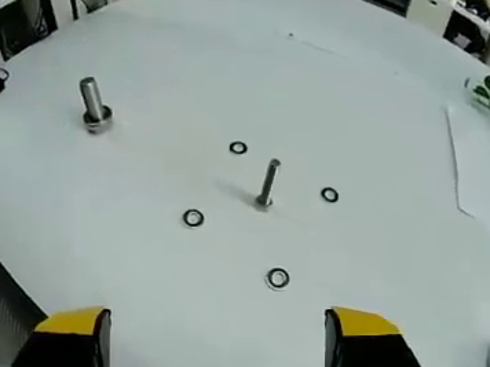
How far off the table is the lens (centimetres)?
It's 22.8 centimeters up.
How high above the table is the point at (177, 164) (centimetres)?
Its height is 0.0 centimeters.
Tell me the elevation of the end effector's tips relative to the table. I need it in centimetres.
The drop is 9.3 centimeters.
